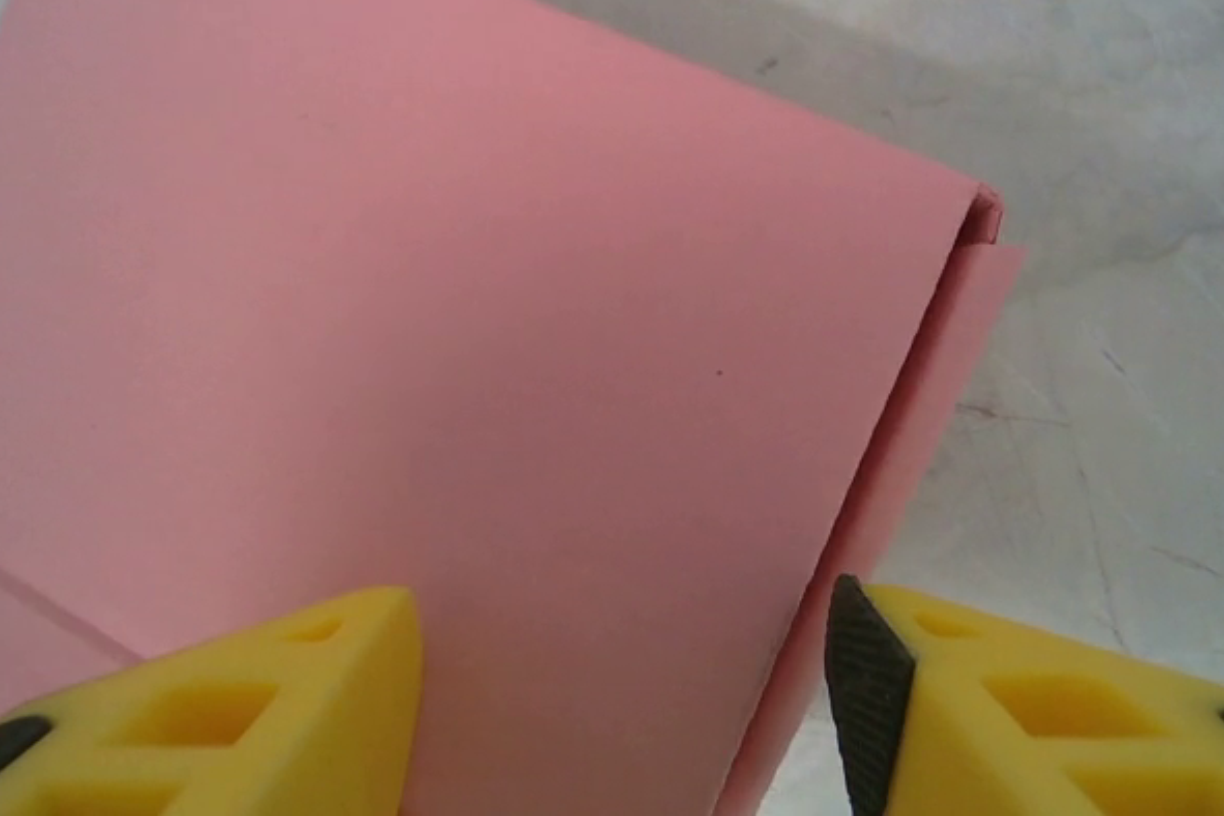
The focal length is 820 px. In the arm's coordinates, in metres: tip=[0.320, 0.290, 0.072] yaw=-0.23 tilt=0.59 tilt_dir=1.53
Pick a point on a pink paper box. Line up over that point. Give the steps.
Pink paper box: at (620, 448)
Where the gripper would land: (630, 620)
Error right in the picture: about -0.001 m
Error up in the picture: about 0.021 m
Picture right, in the arm's axes = (cos(yaw), sin(yaw)) = (cos(-0.23), sin(-0.23)) = (0.974, -0.228)
Picture up, in the arm's axes = (-sin(yaw), cos(yaw)) = (0.228, 0.974)
Move = error right * picture right + error up * picture up = -0.001 * (0.974, -0.228) + 0.021 * (0.228, 0.974) = (0.004, 0.021) m
Goal = tip + move = (0.320, 0.290) + (0.004, 0.021) = (0.324, 0.311) m
Length of the move = sqrt(0.004^2 + 0.021^2) = 0.021 m
Already lined up (within 0.02 m)? 0.021 >= 0.02, so no
